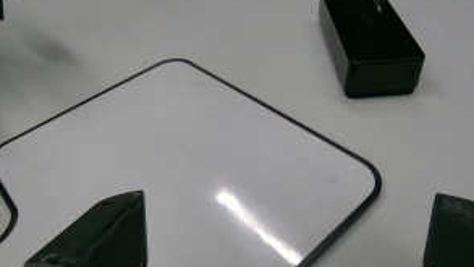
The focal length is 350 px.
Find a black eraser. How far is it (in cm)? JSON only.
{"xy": [377, 55], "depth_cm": 22.6}
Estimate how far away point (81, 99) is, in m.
0.271
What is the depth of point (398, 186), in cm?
18.6
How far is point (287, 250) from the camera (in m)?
0.166
